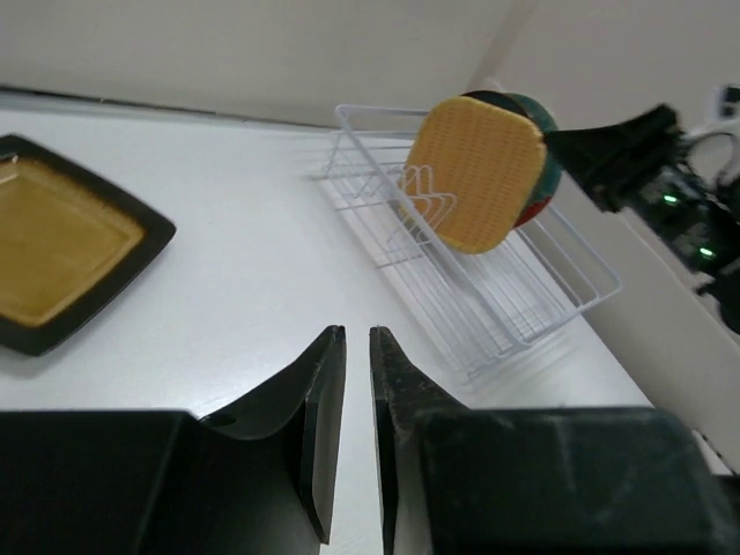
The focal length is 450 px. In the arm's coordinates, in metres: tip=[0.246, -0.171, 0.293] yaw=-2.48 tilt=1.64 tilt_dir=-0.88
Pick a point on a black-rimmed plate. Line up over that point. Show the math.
Black-rimmed plate: at (78, 237)
Going straight down, the gripper lands at: (201, 541)
Offset right in the picture ≈ -0.179 m
Offset up in the picture ≈ 0.236 m
Picture right, in the arm's axes = (cos(yaw), sin(yaw)) = (cos(-2.48), sin(-2.48)) = (-0.789, -0.614)
Picture up, in the arm's axes = (-sin(yaw), cos(yaw)) = (0.614, -0.789)
Move = offset right × picture right + offset up × picture up = -0.179 × (-0.789, -0.614) + 0.236 × (0.614, -0.789) = (0.286, -0.076) m
Target = tip + move = (0.246, -0.171) + (0.286, -0.076) = (0.532, -0.247) m
Distance to move = √(0.286² + (-0.076)²) = 0.296 m
Lined up before the move (within 0.02 m)? 0.296 ≥ 0.02, so no
